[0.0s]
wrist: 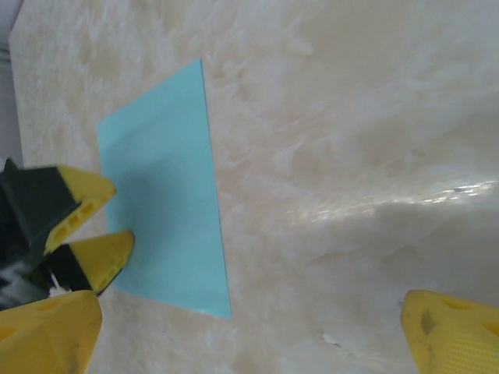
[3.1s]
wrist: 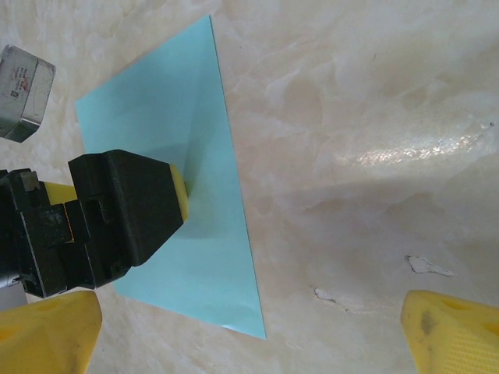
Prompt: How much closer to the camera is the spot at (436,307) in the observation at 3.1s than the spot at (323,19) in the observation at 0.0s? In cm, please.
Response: 8.5 cm

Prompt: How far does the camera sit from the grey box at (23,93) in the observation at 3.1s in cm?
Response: about 16.4 cm

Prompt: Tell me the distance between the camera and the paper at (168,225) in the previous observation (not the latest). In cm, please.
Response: about 27.2 cm

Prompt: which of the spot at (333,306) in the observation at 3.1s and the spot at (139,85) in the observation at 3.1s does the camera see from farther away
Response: the spot at (139,85) in the observation at 3.1s

